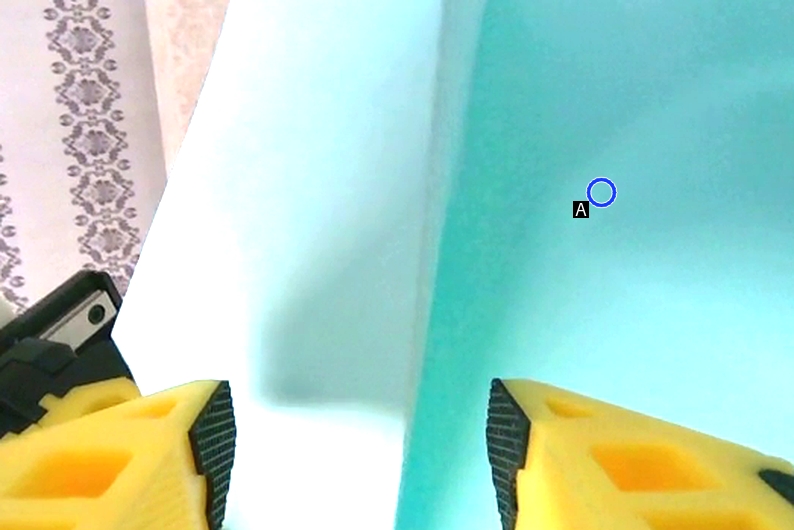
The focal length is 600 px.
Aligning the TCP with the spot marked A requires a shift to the right.
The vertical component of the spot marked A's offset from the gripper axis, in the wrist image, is 1.5 cm up.
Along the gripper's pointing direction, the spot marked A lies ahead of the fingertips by 4.6 cm.
